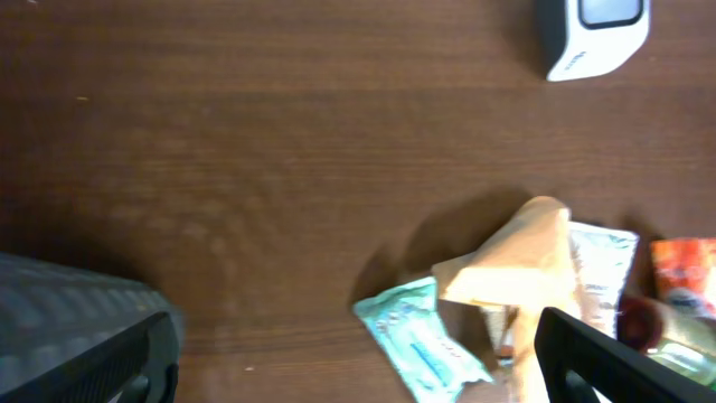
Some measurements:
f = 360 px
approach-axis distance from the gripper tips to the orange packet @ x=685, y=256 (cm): 23.0
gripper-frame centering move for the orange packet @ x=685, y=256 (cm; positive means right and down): 32.8, 13.6
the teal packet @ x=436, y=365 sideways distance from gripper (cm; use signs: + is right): 7.0
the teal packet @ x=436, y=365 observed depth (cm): 32.3
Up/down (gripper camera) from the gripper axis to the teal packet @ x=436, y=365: down
